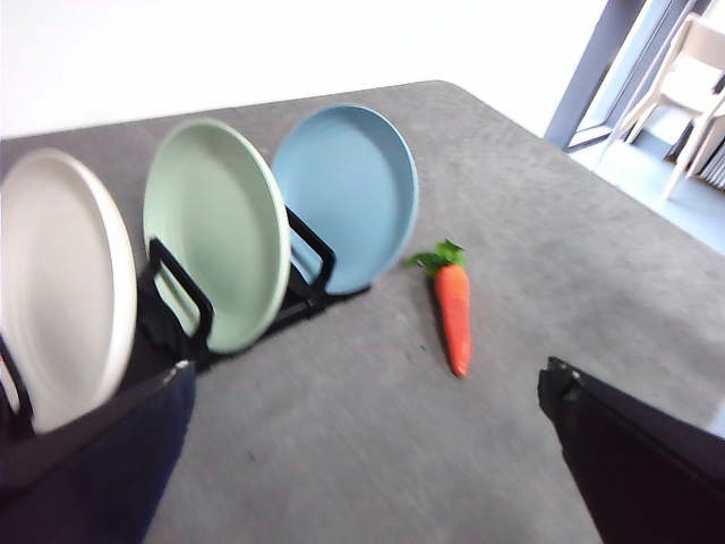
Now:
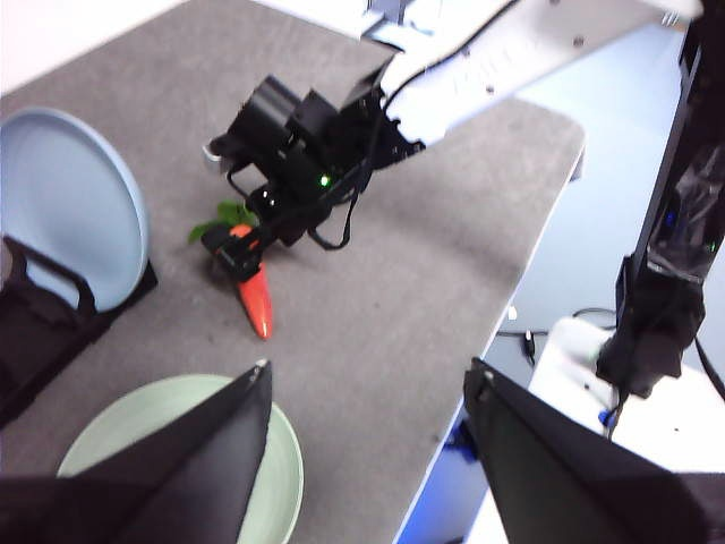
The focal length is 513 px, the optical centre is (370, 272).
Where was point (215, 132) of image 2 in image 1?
[434, 187]
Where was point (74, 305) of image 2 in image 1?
[309, 278]
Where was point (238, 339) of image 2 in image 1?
[433, 366]
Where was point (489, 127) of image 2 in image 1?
[687, 266]
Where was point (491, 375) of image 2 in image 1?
on the gripper
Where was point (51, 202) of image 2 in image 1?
[321, 189]
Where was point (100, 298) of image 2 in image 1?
[333, 281]
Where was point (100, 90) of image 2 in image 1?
hidden
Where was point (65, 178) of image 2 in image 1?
[345, 173]
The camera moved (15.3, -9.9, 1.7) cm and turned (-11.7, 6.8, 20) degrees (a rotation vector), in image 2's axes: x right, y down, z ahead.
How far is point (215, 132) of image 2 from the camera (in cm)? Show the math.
Same point in image 1: (434, 187)
Lens distortion: small
With the camera's turn undone = (434, 187) rotated by (11.7, -6.8, -20) degrees = (322, 69)
Shift in x = 322 - 215 = 107 px
Pixels from centre = 322 - 370 = -48 px
Depth = (focal length × move right - pixels from centre × move ahead) / shift = (513 × 15.3 - (-48) × 1.7) / 107 = (7848.9 - (-81.6)) / 107 = 7930.5 / 107 = 74.1 cm
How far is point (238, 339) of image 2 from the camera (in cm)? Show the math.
Same point in image 1: (433, 366)
Lens distortion: small
With the camera's turn undone = (433, 366) rotated by (11.7, -6.8, -20) degrees = (382, 246)
Shift in x = 382 - 238 = 144 px
Pixels from centre = 382 - 370 = 12 px
Depth = (focal length × move right - pixels from centre × move ahead) / shift = (513 × 15.3 - 12 × 1.7) / 144 = (7848.9 - 20.4) / 144 = 7828.5 / 144 = 54.4 cm
